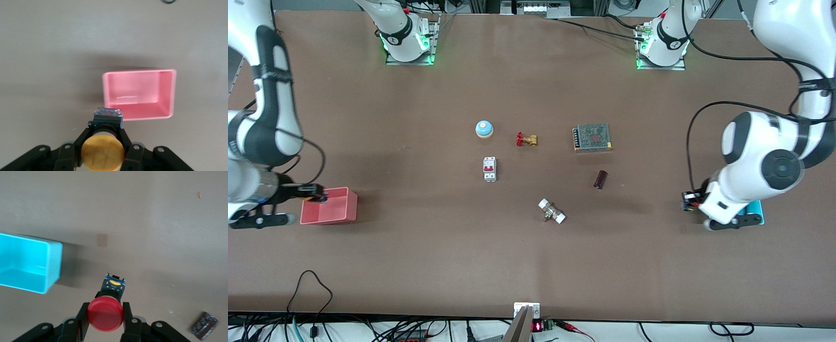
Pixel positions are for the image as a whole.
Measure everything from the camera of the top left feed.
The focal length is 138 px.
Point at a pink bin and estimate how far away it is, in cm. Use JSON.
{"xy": [142, 93], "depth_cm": 36.1}
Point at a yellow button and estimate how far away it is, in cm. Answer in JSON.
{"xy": [102, 152], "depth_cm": 12.4}
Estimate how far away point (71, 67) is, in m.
0.336
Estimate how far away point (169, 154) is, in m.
0.105
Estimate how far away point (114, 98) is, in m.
0.361
